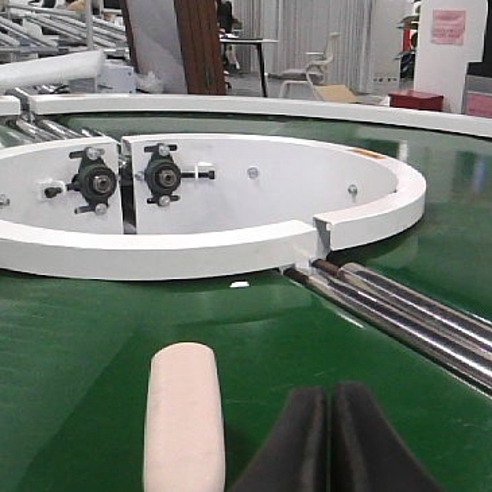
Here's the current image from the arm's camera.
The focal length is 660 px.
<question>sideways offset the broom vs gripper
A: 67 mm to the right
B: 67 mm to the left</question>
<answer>B</answer>
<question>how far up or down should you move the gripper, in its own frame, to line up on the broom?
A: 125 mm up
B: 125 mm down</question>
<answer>B</answer>
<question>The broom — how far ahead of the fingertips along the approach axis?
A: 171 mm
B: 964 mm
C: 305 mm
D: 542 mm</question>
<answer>A</answer>
